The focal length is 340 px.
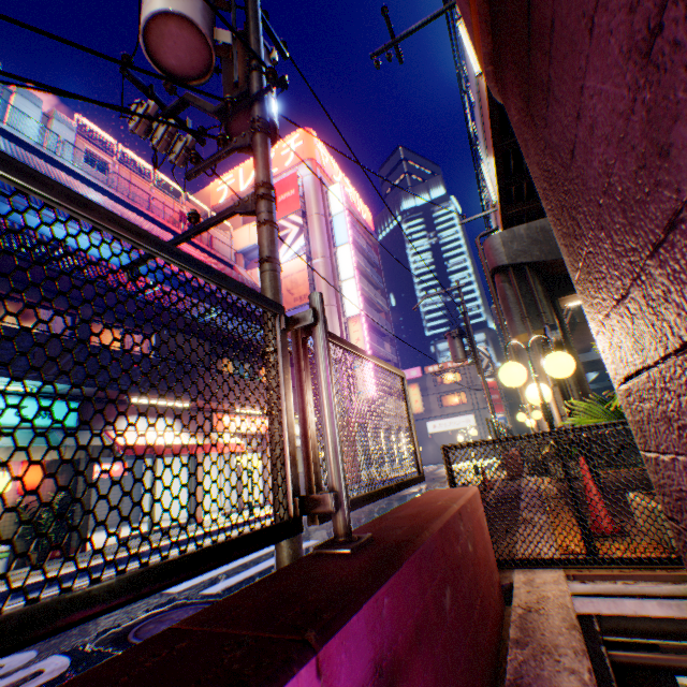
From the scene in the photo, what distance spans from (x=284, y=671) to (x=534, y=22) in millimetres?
2897

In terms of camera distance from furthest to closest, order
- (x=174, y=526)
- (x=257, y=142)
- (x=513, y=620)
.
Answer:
(x=174, y=526) > (x=257, y=142) > (x=513, y=620)

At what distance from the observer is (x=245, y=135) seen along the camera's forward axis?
4.00 m

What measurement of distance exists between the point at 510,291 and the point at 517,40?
1255 centimetres

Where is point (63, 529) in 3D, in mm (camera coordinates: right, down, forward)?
(-7657, 5100, 9406)

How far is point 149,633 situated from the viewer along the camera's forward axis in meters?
4.05

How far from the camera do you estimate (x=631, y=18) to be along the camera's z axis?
3.47 feet

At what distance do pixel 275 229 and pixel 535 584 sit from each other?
392 centimetres

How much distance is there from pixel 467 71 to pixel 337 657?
13168 mm

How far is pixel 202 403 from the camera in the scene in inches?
508

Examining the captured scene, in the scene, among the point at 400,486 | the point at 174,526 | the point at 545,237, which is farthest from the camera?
the point at 545,237

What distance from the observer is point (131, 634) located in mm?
4090

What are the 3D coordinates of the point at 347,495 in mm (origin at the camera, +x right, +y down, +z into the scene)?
(18, 724, 1638)

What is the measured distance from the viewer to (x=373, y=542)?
1.60 m

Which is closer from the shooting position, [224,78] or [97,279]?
[97,279]

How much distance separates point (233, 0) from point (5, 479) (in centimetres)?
911

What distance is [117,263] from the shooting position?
14.4 metres

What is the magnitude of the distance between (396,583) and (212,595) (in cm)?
533

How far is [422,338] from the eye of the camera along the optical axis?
78812 millimetres

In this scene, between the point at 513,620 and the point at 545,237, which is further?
the point at 545,237

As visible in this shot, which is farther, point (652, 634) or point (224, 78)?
point (224, 78)

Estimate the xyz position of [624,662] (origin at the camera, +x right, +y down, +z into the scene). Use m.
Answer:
(2.49, 2.83, 3.04)

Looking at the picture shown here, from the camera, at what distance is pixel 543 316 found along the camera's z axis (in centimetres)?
1255
